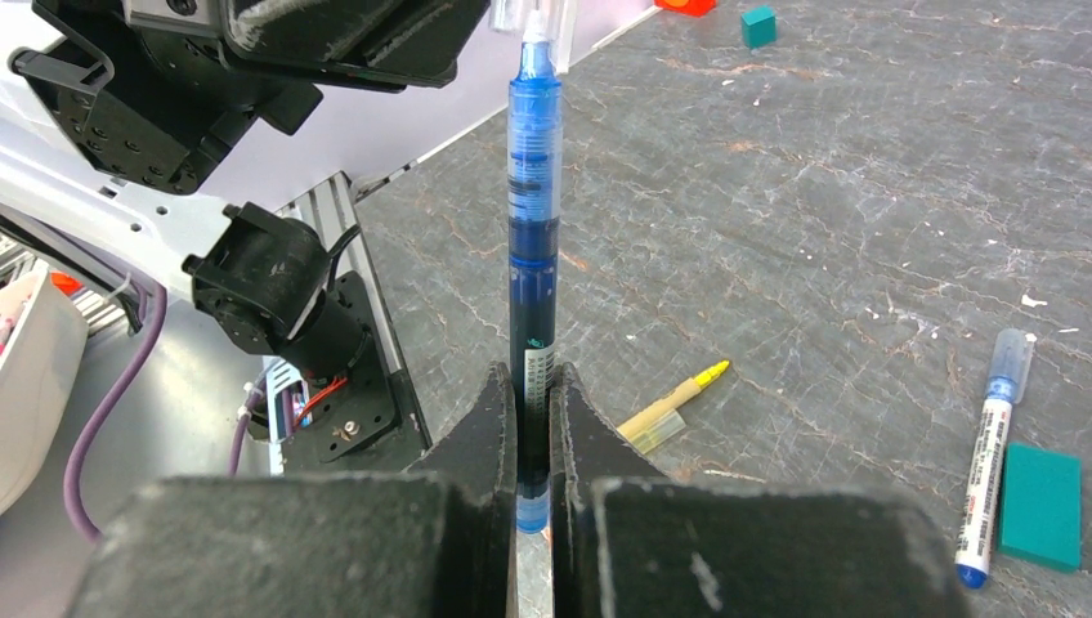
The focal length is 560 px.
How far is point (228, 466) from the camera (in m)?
0.450
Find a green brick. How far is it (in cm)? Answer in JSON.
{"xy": [1041, 486], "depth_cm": 24.5}
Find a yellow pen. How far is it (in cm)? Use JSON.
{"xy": [653, 424], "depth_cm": 33.6}
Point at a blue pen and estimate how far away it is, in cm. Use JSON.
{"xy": [1014, 346], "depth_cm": 28.6}
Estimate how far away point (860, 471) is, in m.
0.286
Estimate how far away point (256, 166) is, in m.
0.658
